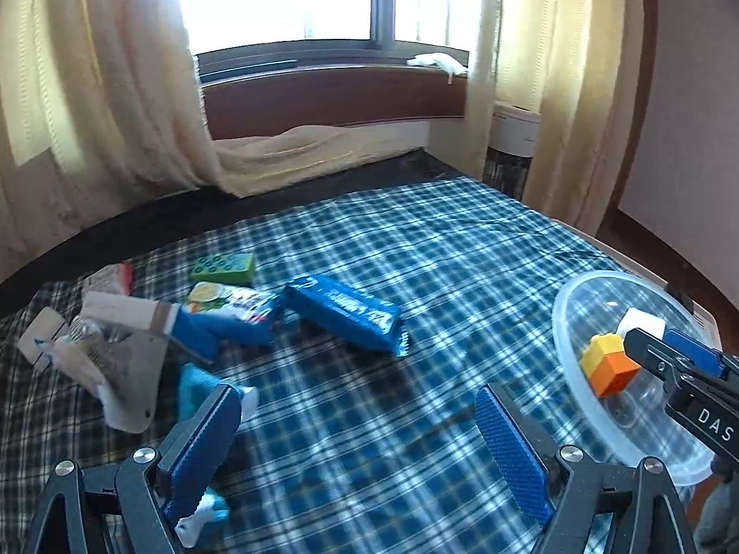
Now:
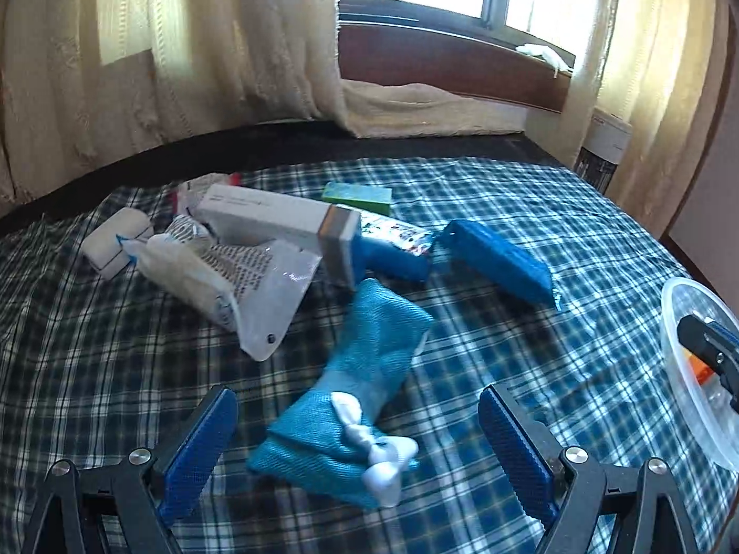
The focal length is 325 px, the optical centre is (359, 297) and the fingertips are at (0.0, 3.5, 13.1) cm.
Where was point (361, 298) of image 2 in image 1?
[181, 381]
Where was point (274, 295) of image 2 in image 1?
[138, 380]
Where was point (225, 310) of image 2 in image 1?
[100, 399]
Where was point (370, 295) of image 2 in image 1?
[185, 379]
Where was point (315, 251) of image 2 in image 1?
[160, 341]
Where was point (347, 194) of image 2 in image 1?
[214, 268]
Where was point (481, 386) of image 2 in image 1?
[317, 440]
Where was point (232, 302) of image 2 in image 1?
[101, 394]
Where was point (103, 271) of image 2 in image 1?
[36, 365]
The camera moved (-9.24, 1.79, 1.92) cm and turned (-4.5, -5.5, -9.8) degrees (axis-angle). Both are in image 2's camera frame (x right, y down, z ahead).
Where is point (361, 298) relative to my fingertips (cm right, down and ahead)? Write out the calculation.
In image 1: (181, 381)
Lens distortion: too large to triangulate
Estimated depth ≈ 15.4 cm
Right of the camera = (x - centre x) * depth / focal length = (361 - 359) * 15.4 / 325 = 0.1 cm
Down from the camera = (y - centre y) * depth / focal length = (298 - 297) * 15.4 / 325 = 0.0 cm
Offset = (right, down, depth) - fingertips = (0.1, 0.0, 15.4) - (0.0, 3.5, 13.1) = (0.1, -3.5, 2.3) cm
Is that point where the fingertips would close? no
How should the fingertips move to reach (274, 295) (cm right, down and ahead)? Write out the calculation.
In image 1: (138, 380)
Lens distortion: too large to triangulate
Estimated depth ≈ 17.8 cm
Right of the camera = (x - centre x) * depth / focal length = (274 - 359) * 17.8 / 325 = -4.7 cm
Down from the camera = (y - centre y) * depth / focal length = (295 - 297) * 17.8 / 325 = -0.1 cm
Offset = (right, down, depth) - fingertips = (-4.7, -0.1, 17.8) - (0.0, 3.5, 13.1) = (-4.7, -3.6, 4.7) cm
Is that point where the fingertips would close? no
